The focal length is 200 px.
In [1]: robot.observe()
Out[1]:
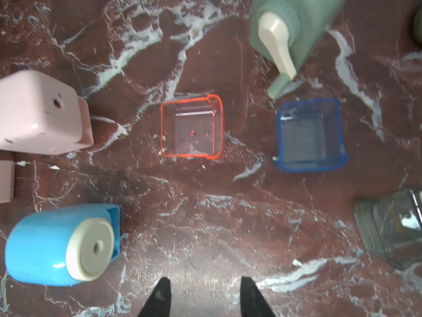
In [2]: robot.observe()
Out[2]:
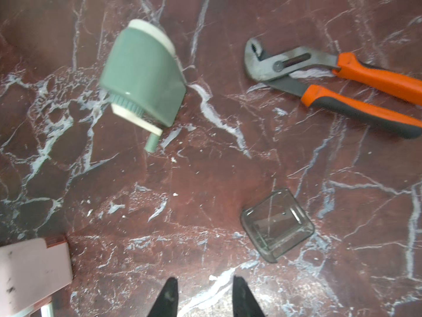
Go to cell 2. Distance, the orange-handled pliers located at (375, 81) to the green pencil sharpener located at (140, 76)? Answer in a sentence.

Between the orange-handled pliers located at (375, 81) and the green pencil sharpener located at (140, 76), the distance is 229 millimetres.

